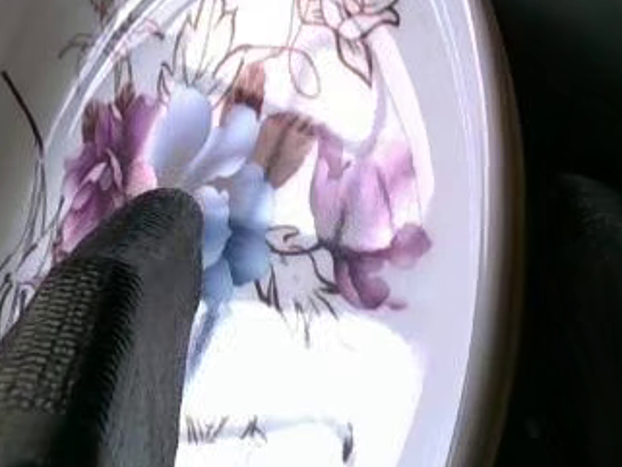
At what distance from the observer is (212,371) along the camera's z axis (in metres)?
0.157

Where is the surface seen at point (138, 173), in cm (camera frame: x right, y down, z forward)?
(-4.2, -1.5, 18.9)

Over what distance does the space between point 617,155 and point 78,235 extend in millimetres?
140

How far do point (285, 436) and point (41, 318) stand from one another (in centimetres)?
8.0

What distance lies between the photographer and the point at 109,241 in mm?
82

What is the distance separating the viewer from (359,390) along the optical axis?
0.131 meters

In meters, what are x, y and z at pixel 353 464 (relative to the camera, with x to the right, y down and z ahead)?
(0.007, 0.036, 0.128)

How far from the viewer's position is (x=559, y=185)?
0.103 m

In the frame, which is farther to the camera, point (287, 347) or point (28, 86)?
point (28, 86)

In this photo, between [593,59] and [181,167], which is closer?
[593,59]

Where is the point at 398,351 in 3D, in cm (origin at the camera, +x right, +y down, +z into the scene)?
(1.4, 1.8, 12.6)

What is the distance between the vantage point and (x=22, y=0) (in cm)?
21.1

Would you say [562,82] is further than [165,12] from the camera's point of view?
No

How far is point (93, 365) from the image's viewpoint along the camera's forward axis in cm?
6.5

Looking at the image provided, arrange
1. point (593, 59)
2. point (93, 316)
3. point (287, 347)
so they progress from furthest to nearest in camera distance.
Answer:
point (287, 347) → point (593, 59) → point (93, 316)

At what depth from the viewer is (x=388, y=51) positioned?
0.449ft

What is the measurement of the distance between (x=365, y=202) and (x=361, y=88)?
0.022m

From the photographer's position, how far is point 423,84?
0.130 m

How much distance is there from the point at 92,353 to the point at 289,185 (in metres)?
0.090

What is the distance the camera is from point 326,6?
0.151 m

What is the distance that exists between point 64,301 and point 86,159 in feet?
0.473

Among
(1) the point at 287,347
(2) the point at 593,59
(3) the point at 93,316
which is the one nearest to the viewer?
(3) the point at 93,316

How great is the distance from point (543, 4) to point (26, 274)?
0.160 m
